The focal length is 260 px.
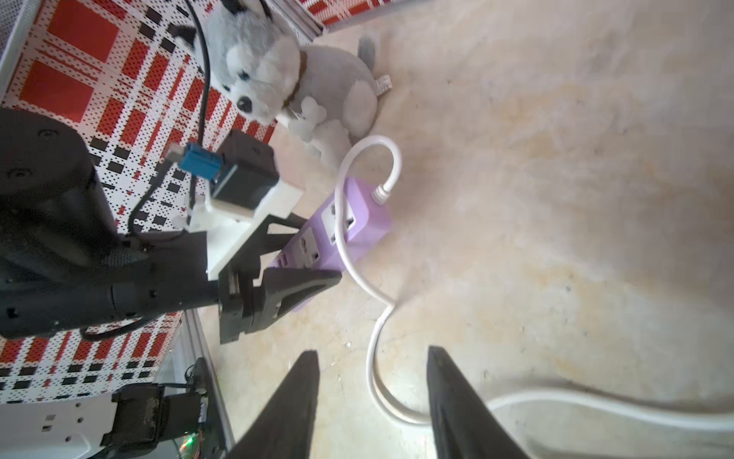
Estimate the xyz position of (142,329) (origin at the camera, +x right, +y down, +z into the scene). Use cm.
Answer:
(-58.5, 24.9, 66.0)

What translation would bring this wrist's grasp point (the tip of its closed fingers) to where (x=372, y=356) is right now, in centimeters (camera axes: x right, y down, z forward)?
(0.2, 8.4, 18.9)

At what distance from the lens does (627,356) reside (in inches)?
6.47

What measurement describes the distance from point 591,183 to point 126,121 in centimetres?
76.3

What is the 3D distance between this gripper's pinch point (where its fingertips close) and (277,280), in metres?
0.122

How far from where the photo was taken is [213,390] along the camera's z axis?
469mm

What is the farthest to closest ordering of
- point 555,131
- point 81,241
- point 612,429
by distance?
1. point 555,131
2. point 612,429
3. point 81,241

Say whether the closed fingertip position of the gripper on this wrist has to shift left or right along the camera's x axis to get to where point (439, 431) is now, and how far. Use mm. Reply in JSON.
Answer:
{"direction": "right", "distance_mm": 22}

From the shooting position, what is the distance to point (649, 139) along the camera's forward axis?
0.615 ft

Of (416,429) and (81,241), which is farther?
(416,429)

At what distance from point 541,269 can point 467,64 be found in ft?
0.797

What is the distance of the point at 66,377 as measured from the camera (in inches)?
23.35

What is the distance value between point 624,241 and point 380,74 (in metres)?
0.379

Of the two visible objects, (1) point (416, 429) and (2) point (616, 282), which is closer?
(2) point (616, 282)

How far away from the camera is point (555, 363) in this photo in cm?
18.6

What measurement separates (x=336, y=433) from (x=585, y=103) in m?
0.390

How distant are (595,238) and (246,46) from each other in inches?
14.02

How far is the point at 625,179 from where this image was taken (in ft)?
0.622

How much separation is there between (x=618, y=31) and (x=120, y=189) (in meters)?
0.820

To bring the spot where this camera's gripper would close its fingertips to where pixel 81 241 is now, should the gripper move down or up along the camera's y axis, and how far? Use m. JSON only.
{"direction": "up", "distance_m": 0.043}

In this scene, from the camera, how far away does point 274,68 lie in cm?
28.8

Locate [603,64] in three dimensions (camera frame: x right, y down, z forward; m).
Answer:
(0.201, -0.130, 0.220)

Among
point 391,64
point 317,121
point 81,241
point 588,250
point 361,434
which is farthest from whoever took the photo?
point 391,64

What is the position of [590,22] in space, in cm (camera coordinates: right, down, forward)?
(20.4, -17.5, 23.7)

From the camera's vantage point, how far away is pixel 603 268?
18.4 cm

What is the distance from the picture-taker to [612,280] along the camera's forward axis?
17.9cm

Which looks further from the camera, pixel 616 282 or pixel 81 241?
pixel 616 282
